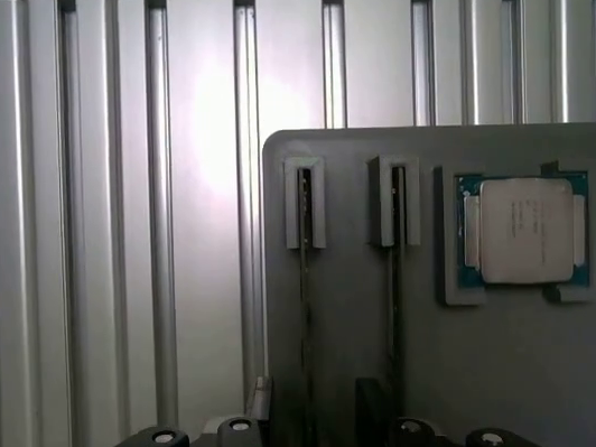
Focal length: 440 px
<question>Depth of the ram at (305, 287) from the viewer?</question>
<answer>0.18 m.</answer>
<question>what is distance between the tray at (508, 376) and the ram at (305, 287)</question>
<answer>0.10 m.</answer>
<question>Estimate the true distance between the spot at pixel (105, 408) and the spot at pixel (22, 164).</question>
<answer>0.12 m.</answer>
